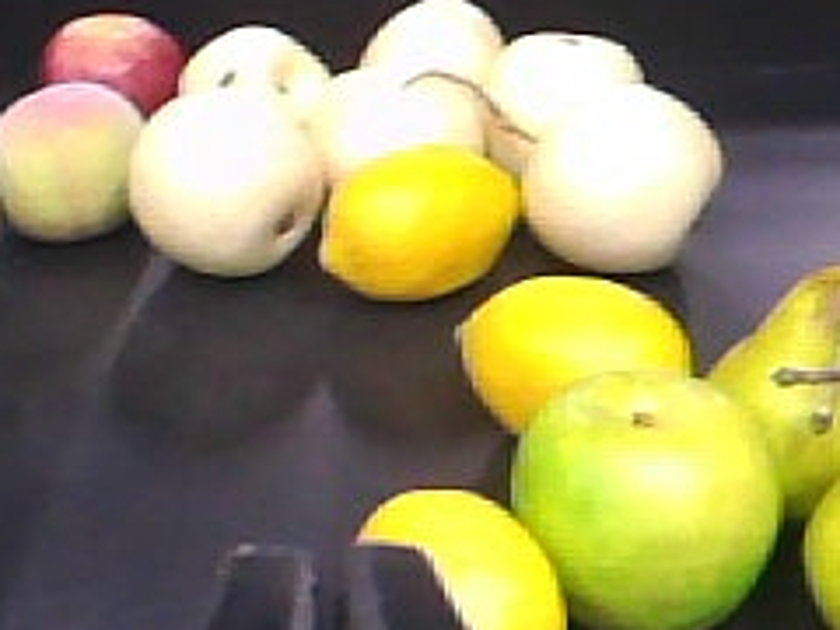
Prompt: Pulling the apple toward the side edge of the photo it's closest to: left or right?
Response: right

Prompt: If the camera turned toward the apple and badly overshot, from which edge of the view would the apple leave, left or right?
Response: left

